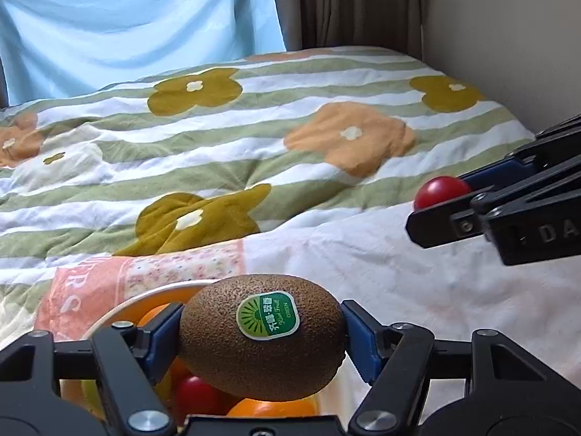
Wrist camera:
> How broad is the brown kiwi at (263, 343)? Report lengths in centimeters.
6
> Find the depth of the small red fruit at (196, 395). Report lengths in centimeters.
22
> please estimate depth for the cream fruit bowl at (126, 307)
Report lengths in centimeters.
27
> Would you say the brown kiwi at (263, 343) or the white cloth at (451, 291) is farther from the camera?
white cloth
